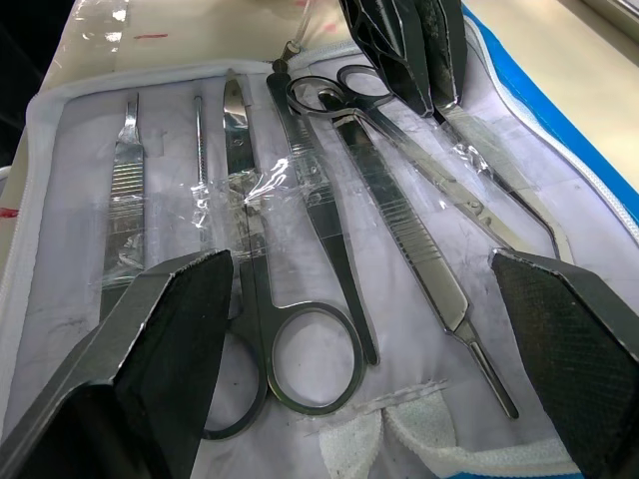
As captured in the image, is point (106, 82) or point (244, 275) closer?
point (244, 275)

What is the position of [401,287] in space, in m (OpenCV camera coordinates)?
(0.020, 0.013, 0.098)

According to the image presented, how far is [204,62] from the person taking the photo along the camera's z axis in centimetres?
15.6

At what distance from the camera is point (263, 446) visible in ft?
0.26

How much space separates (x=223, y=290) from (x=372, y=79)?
3.83 inches

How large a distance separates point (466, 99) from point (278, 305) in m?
0.10

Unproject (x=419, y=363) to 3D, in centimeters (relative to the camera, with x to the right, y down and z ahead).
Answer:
(2.2, 2.9, 8.7)

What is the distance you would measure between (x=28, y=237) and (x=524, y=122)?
151 mm

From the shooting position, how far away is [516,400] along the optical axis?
3.19 inches

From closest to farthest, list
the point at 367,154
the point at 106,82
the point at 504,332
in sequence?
1. the point at 504,332
2. the point at 367,154
3. the point at 106,82

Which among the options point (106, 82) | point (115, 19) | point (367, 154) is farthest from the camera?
point (115, 19)

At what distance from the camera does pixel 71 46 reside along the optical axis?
0.564ft

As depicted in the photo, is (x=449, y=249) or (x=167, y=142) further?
(x=167, y=142)

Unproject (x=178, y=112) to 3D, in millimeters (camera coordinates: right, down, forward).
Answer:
(-50, -43, 139)

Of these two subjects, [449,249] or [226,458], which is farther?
[449,249]

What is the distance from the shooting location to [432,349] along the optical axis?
89mm

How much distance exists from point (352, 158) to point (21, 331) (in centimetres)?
9.9

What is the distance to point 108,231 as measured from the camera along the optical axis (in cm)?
10.9

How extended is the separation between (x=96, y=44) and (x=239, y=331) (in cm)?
15.5

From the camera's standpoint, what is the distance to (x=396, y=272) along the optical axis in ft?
0.33

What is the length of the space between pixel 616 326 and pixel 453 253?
1.80 inches

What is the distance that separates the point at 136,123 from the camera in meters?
0.14

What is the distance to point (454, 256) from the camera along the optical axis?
0.10 metres
